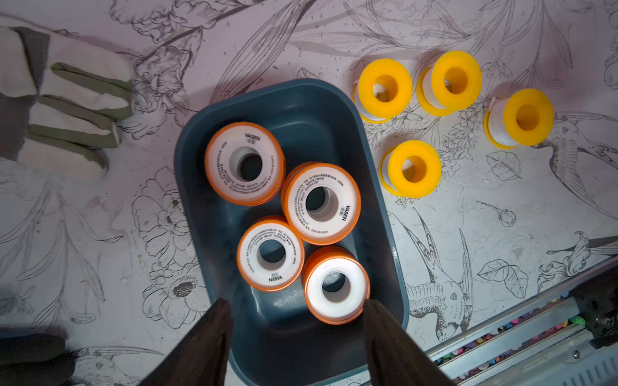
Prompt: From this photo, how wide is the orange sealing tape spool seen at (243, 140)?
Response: 7.3cm

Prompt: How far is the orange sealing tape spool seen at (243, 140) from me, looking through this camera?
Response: 20.0cm

